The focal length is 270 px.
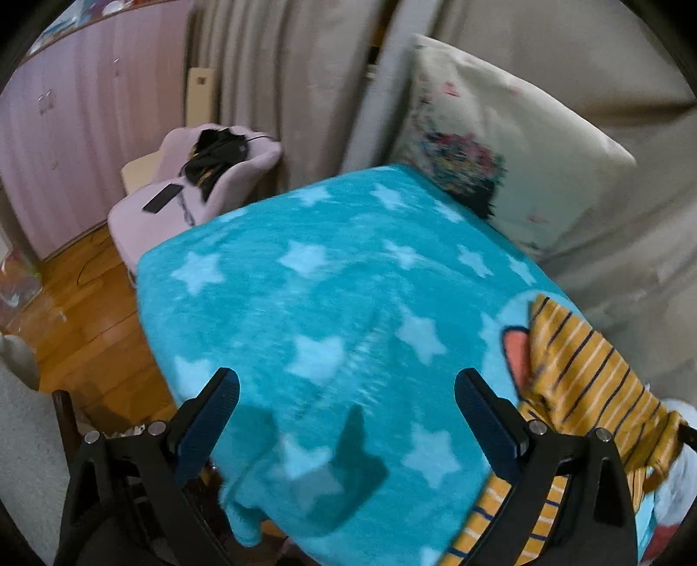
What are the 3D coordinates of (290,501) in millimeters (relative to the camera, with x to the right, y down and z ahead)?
(-39, 145, 142)

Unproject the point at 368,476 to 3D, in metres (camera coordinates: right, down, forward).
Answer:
(0.016, 0.135, 0.164)

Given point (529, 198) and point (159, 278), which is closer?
point (159, 278)

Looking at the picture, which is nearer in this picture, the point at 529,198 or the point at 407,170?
the point at 529,198

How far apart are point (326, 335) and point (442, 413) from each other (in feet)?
0.405

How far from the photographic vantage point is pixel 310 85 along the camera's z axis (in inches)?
19.24

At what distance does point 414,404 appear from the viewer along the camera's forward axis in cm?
20.6

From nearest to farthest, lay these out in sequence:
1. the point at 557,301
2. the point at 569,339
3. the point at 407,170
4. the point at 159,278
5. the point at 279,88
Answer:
the point at 159,278
the point at 569,339
the point at 557,301
the point at 407,170
the point at 279,88

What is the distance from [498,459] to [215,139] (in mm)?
1037

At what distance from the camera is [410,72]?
32.3 centimetres

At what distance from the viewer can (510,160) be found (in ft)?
0.922

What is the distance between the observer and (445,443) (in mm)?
190

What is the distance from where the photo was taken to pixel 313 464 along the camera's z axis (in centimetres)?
16.2

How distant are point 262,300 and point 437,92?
37.2 cm

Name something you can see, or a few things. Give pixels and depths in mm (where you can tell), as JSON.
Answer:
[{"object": "mustard striped garment", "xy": [584, 370]}, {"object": "pink cabinet", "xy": [65, 144]}, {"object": "small pink chair", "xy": [145, 230], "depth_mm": 618}, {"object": "wooden floor", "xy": [87, 322]}]

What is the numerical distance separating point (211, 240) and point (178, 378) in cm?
14.8

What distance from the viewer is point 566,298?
36.0cm

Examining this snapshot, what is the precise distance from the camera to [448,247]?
1.110 ft
